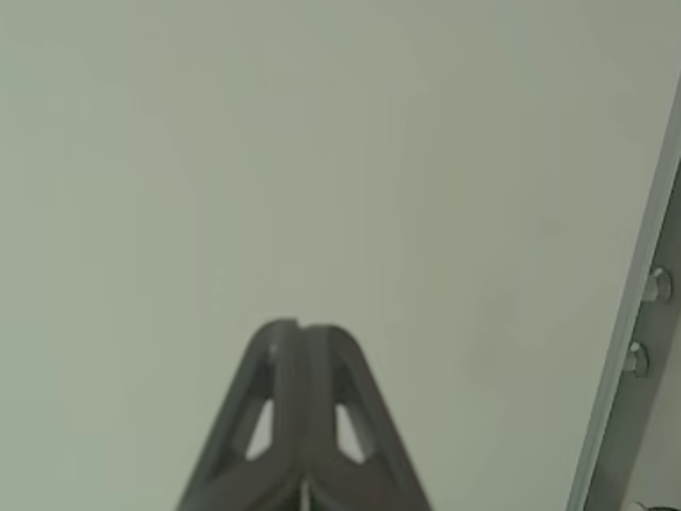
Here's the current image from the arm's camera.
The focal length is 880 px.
| range to the surface at (x=596, y=444) | 98.2 cm |
| lens-to-surface at (x=203, y=151) distance | 74.2 cm |
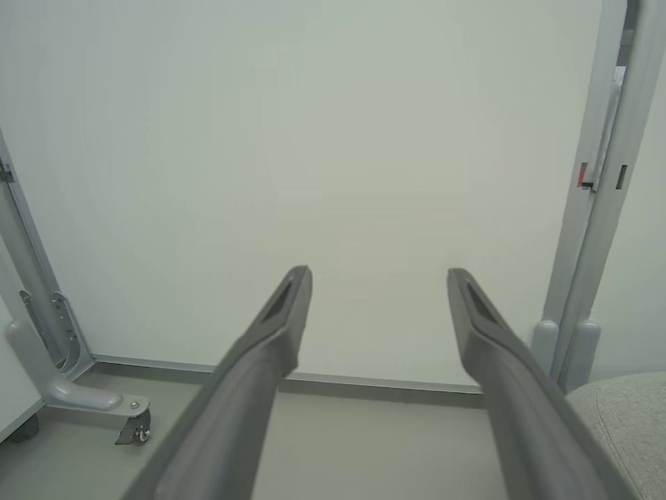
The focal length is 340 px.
| range to the surface at (x=311, y=246) | 61.0 cm |
| lens-to-surface at (x=542, y=221) distance | 50.3 cm |
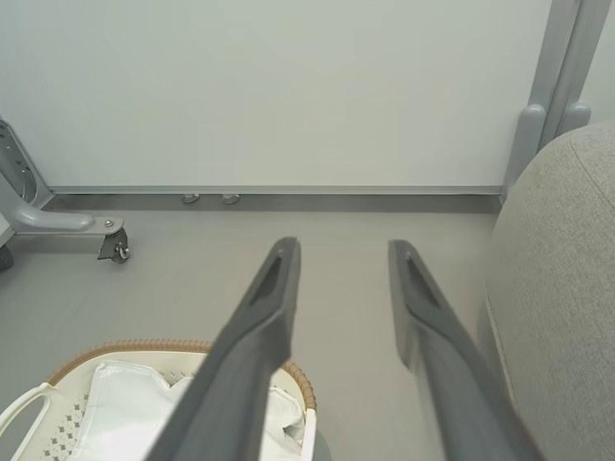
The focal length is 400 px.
| range to the surface at (x=411, y=227) | 81.3 cm |
| lens-to-surface at (x=228, y=249) distance | 82.6 cm |
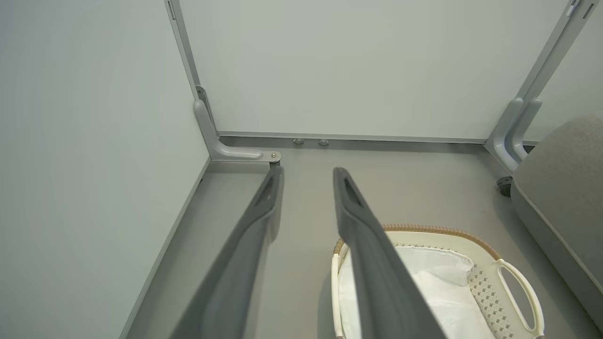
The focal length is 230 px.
| range to the surface at (x=56, y=316) | 24.6 cm |
| lens-to-surface at (x=488, y=292) distance | 40.4 cm |
